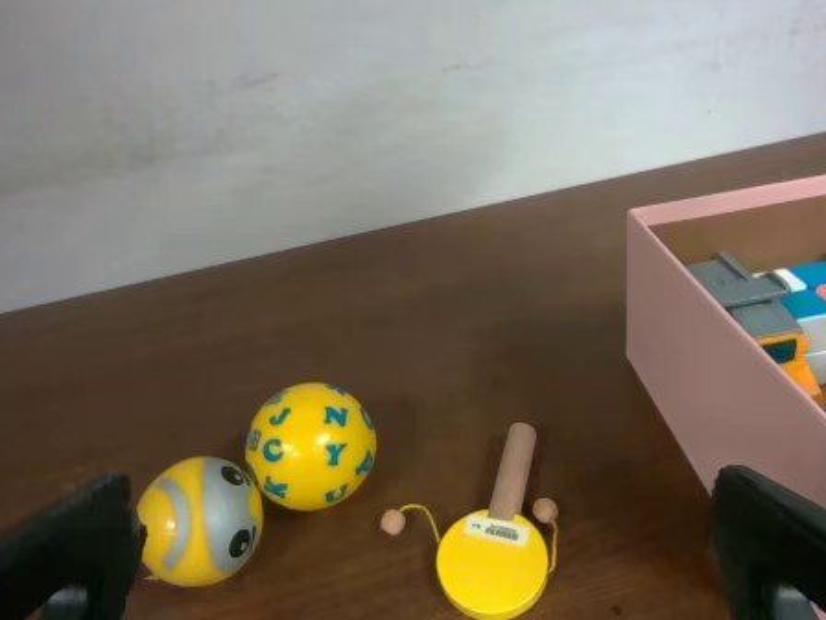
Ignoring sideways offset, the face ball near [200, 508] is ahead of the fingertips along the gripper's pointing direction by 4.8 in.
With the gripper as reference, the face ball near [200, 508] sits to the left.
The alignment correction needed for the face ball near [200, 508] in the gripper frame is 3.9 in to the left and 5.1 in down.
